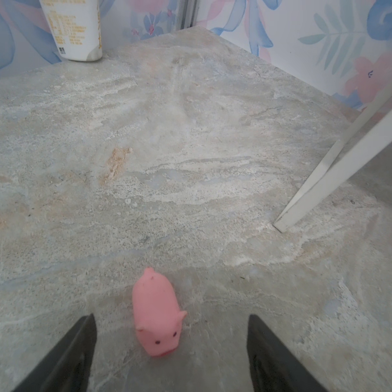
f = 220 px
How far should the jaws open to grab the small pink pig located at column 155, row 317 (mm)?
~29 millimeters
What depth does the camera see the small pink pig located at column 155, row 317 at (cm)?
~13.4 centimeters
